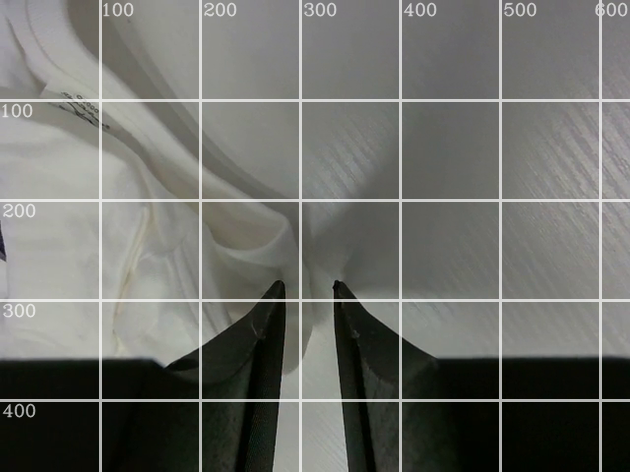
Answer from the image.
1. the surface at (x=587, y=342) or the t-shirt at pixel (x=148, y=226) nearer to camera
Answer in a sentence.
The nearer one is the surface at (x=587, y=342).
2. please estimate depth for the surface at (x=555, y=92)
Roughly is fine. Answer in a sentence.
The camera is 10cm from the surface at (x=555, y=92).
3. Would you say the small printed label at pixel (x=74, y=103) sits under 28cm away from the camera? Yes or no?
Yes
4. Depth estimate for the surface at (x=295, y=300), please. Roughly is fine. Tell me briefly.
Around 16cm.
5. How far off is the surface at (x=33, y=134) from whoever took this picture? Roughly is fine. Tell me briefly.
Somewhere near 16cm.
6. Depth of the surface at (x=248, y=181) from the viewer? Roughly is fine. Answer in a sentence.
That's 15cm.
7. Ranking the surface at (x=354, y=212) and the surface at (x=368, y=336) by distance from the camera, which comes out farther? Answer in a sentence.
The surface at (x=354, y=212) is the more distant one.
